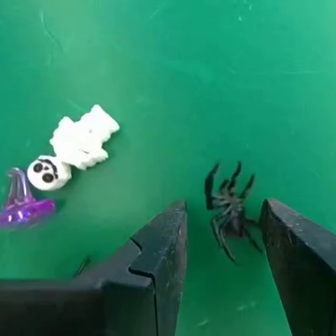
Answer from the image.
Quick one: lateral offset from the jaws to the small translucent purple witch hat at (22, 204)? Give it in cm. 7.6 cm left
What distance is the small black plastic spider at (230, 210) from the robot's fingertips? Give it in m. ~0.003 m
